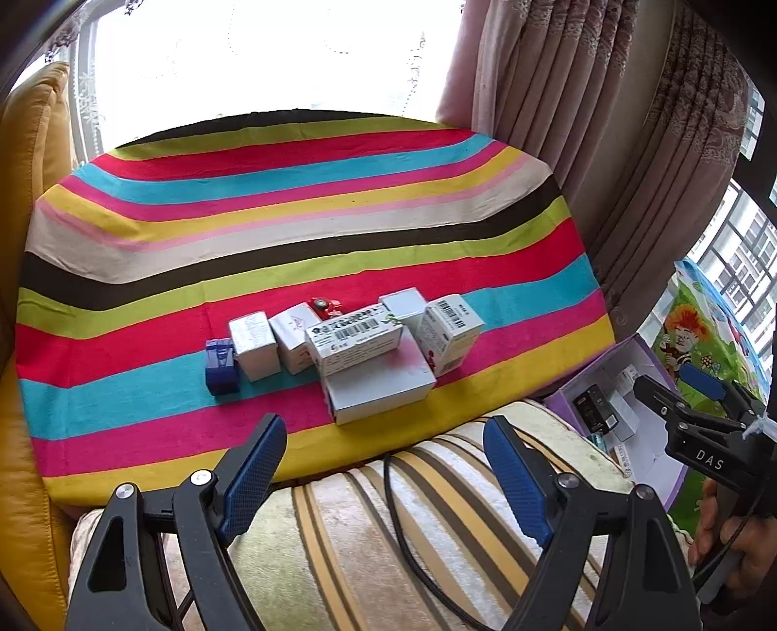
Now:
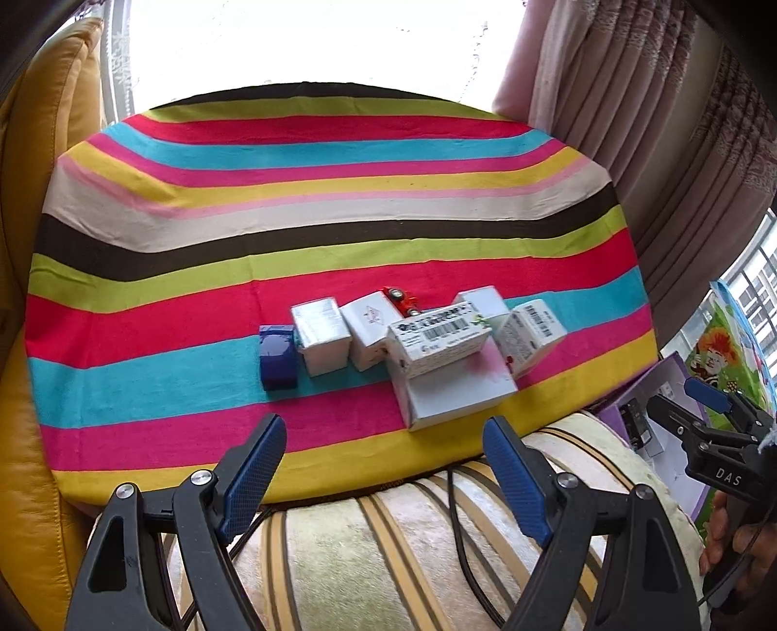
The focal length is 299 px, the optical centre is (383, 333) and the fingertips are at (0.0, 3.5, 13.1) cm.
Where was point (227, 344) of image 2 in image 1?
[182, 359]
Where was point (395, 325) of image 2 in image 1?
[310, 329]
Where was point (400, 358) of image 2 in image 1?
[315, 358]
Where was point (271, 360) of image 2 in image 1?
[214, 368]
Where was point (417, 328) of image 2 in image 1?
[329, 330]
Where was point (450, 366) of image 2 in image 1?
[367, 362]
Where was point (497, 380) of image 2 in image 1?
[415, 373]
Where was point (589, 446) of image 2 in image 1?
[520, 431]
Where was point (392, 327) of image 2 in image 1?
[307, 331]
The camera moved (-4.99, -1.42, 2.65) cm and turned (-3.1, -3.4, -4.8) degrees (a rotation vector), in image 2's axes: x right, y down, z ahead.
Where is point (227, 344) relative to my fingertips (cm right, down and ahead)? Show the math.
Same point in image 1: (182, 359)
Lens distortion: too large to triangulate
Estimated depth ≈ 23.6 cm
Right of the camera ≈ -13.7 cm
Down from the camera ≈ 1.0 cm
From the fingertips = (right, down, depth) − fingertips = (-13.7, 1.0, 23.6) − (0.0, 3.5, 13.1) = (-13.7, -2.5, 10.5) cm
Would the fingertips close on that exact spot? no
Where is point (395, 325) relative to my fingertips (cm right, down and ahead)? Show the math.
Same point in image 1: (310, 329)
Lens distortion: small
With the camera's turn undone = (310, 329) rotated by (3.1, 3.4, 4.8) degrees = (330, 308)
Parallax in x = 330 − 395 = -65 px
Pixels from centre = 330 − 383 = -53 px
Depth = (focal length × move right − pixels from centre × move ahead) ÷ parallax = (299 × (-4.99) − (-53) × 2.65) ÷ (-65) = (-1492.01 − (-140.45)) ÷ (-65) = -1351.56 ÷ (-65) = 20.8 cm
Right of the camera = (x − centre x) × depth ÷ focal length = (395 − 383) × 20.8 ÷ 299 = 0.8 cm
Down from the camera = (y − centre y) × depth ÷ focal length = (325 − 333) × 20.8 ÷ 299 = -0.6 cm
From the fingertips = (right, down, depth) − fingertips = (0.8, -0.6, 20.8) − (0.0, 3.5, 13.1) = (0.8, -4.1, 7.7) cm
Would the fingertips close on that exact spot? no
